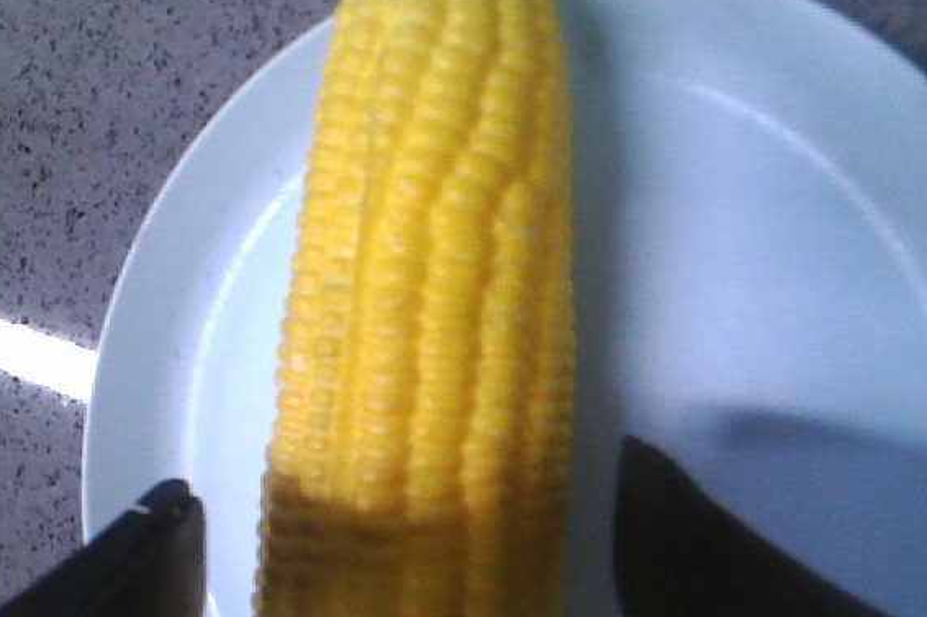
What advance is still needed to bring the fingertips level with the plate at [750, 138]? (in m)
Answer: The plate at [750, 138] is 0.040 metres ahead.
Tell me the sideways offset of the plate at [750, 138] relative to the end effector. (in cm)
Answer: Probably 5.6 centimetres to the right.
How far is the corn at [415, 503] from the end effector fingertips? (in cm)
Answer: The corn at [415, 503] is 0.7 centimetres away.
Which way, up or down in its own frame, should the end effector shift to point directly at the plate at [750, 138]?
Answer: Shift up.
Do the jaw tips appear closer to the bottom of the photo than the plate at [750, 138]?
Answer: Yes.
